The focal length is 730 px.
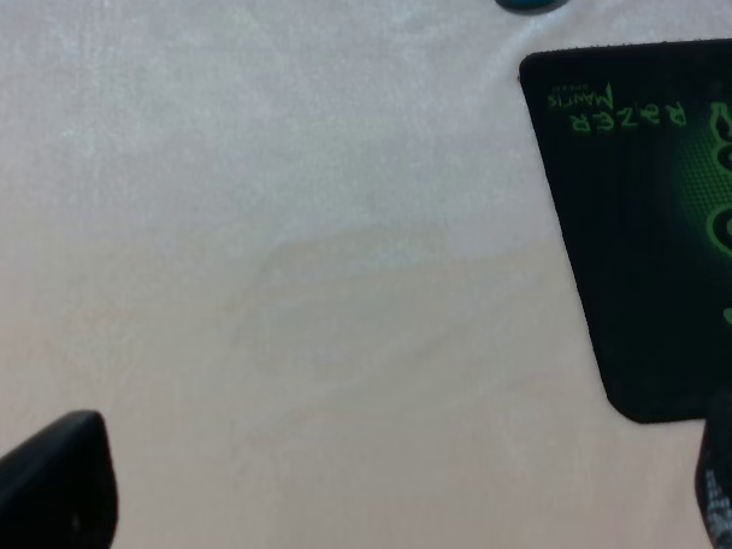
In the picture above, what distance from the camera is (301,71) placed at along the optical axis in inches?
18.68

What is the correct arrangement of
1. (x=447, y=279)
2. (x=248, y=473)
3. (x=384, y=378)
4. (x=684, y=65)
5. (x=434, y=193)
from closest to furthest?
(x=248, y=473) → (x=384, y=378) → (x=447, y=279) → (x=434, y=193) → (x=684, y=65)

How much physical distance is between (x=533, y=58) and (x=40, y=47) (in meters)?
0.32

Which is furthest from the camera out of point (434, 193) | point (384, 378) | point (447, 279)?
point (434, 193)

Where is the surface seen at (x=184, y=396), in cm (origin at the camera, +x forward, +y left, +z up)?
(36.6, 9.0, -6.1)

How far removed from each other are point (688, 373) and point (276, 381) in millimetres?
208

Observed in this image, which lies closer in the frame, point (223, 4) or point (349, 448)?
point (349, 448)

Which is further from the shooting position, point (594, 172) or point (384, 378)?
point (594, 172)

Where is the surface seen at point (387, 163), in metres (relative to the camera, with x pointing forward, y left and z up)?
(0.439, -0.013, 0.067)

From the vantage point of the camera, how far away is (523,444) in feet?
1.17

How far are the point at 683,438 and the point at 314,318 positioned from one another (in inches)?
7.55

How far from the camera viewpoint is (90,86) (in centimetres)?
46.7

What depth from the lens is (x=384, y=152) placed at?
44.3 centimetres

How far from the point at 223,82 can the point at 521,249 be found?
0.713 ft

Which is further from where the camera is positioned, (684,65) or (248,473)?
(684,65)

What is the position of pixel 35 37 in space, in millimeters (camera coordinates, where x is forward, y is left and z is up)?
(487, 218, 156)

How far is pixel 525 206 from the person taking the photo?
0.42 metres

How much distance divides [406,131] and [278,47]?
10.9 cm

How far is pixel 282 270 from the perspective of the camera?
1.318 ft

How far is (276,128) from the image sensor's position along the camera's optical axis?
45.1 cm

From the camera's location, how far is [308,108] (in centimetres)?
45.9

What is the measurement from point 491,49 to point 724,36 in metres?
0.16

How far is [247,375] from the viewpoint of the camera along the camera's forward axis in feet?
1.22
